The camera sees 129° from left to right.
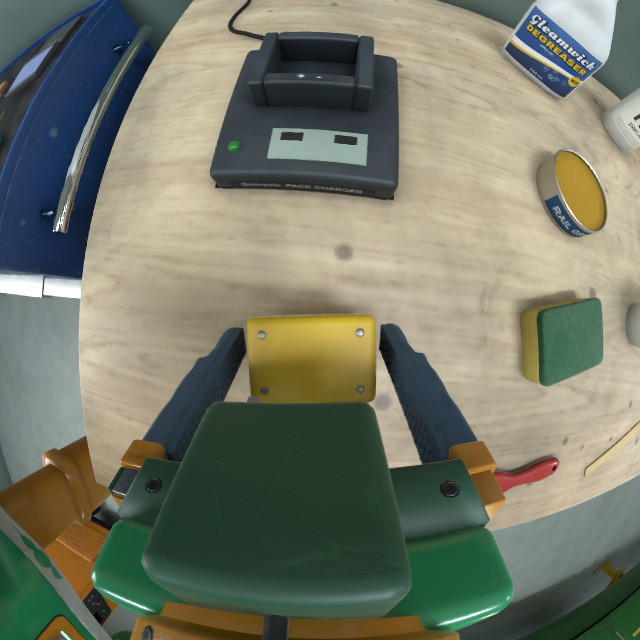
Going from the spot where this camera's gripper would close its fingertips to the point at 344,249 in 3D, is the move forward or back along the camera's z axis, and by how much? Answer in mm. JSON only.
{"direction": "forward", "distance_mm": 40}

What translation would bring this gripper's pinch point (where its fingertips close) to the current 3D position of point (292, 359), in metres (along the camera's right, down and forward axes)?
(-0.008, 0.007, -0.042)

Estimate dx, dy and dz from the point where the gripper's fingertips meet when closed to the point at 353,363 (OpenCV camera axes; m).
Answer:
(0.020, 0.009, -0.042)

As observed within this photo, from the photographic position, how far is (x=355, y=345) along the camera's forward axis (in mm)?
125

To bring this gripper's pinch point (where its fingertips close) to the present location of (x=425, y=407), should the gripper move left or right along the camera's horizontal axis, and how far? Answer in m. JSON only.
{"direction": "right", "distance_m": 0.042}

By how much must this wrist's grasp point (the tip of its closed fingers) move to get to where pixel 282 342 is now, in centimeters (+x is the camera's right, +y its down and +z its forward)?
(-1.2, -0.1, -4.2)

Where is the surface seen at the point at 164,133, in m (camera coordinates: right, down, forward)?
(-0.152, -0.182, 0.207)

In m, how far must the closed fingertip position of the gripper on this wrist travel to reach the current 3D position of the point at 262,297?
0.064

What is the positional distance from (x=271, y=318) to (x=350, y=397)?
5.1 cm

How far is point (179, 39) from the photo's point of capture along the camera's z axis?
201mm

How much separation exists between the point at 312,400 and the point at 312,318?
0.038m

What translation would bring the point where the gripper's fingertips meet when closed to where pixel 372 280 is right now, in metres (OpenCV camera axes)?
(0.044, -0.041, 0.041)

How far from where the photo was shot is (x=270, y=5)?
0.649ft

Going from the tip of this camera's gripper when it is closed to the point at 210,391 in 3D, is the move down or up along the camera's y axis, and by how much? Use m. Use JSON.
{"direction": "down", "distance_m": 0.018}

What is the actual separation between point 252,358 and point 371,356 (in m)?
0.054

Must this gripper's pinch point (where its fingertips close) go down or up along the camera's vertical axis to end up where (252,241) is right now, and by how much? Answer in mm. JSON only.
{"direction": "up", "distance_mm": 71}

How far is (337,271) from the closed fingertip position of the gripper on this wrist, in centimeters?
6.5

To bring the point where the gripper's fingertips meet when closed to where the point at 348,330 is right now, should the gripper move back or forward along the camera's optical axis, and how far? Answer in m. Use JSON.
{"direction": "back", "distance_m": 0.043}

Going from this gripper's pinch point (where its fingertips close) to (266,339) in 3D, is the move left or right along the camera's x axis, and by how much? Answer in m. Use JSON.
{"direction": "left", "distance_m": 0.019}

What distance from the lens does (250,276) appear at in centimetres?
21.0
